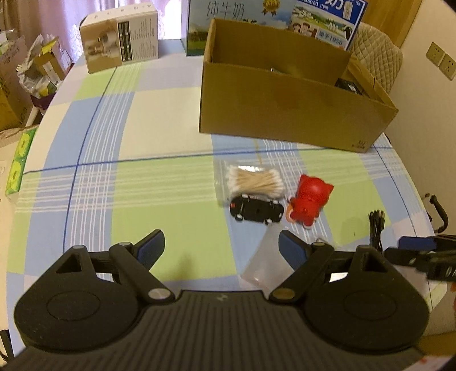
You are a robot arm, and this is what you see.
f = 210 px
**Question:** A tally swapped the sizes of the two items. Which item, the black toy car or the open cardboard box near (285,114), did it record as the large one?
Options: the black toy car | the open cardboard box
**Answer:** the black toy car

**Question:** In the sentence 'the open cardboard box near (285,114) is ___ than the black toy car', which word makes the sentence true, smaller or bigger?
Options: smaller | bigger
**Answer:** bigger

